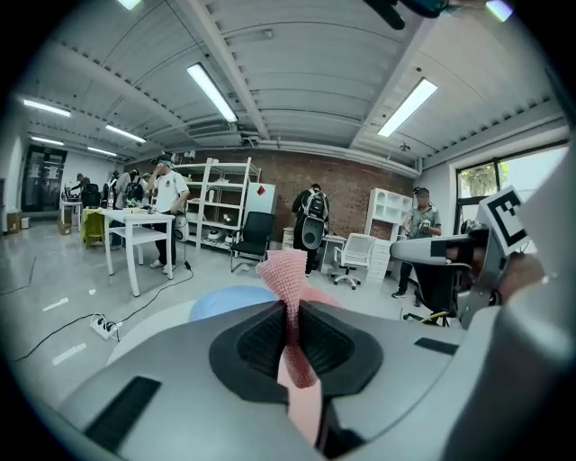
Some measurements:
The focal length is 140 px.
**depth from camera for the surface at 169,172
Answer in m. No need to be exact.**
1.3

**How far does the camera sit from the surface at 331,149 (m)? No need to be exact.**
2.3

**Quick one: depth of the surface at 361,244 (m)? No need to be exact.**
1.9

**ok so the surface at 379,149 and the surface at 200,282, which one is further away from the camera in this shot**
surface at 379,149

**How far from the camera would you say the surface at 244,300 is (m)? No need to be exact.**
0.3

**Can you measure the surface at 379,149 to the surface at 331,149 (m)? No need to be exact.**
1.1

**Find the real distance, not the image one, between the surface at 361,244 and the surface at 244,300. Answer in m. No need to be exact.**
1.9

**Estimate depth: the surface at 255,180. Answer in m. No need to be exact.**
2.9

